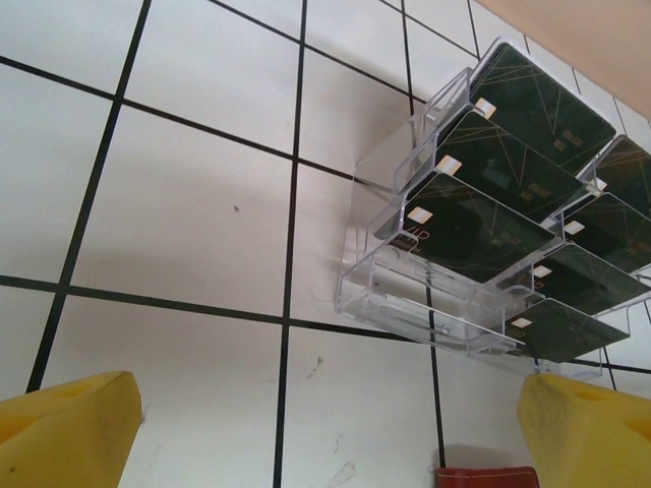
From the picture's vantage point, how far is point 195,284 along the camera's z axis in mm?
190

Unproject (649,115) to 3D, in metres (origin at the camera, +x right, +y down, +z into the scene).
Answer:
(0.523, -0.211, 0.640)

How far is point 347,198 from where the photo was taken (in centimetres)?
25.6

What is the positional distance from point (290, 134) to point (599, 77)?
558mm

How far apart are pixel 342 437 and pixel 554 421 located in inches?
5.43

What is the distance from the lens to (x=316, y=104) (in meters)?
0.272

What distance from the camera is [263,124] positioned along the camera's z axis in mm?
243

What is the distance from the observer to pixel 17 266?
0.157 meters

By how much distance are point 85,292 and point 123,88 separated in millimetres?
108

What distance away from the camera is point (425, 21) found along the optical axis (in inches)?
15.15

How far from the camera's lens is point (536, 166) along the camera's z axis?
20.4cm

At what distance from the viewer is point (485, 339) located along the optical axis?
246 millimetres

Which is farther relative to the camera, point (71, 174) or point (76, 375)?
point (71, 174)

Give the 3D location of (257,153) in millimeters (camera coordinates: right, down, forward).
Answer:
(-38, -54, 234)

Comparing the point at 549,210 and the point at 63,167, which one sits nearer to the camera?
the point at 63,167

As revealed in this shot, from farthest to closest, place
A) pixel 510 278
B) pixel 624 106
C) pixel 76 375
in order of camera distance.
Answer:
pixel 624 106 → pixel 510 278 → pixel 76 375

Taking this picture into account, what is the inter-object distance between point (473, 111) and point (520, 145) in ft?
0.108

